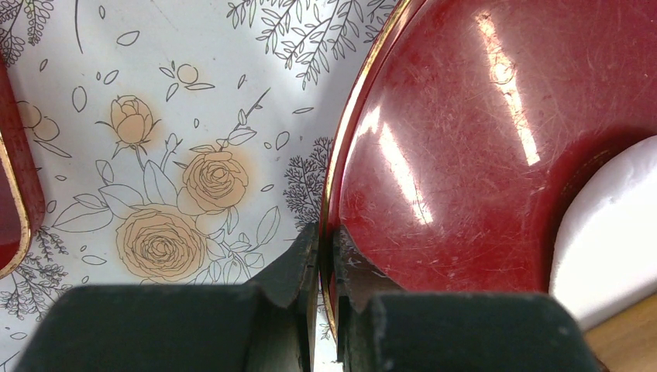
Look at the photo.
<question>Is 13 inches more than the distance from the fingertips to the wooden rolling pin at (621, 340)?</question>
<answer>yes</answer>
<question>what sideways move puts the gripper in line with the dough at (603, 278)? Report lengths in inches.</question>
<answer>5.6 inches to the right</answer>
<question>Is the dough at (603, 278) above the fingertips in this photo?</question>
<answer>no</answer>
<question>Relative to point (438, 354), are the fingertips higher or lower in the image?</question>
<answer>higher</answer>
